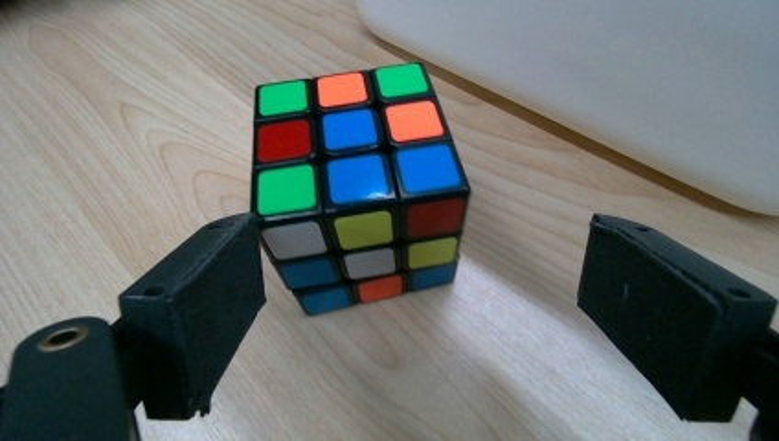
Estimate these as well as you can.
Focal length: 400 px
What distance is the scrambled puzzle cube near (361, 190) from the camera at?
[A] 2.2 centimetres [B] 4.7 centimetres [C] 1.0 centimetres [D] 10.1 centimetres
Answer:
D
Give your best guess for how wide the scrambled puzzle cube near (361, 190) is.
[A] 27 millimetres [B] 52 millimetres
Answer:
B
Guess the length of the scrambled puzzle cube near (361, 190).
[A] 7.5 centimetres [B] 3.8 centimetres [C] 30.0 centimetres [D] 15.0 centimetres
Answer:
A
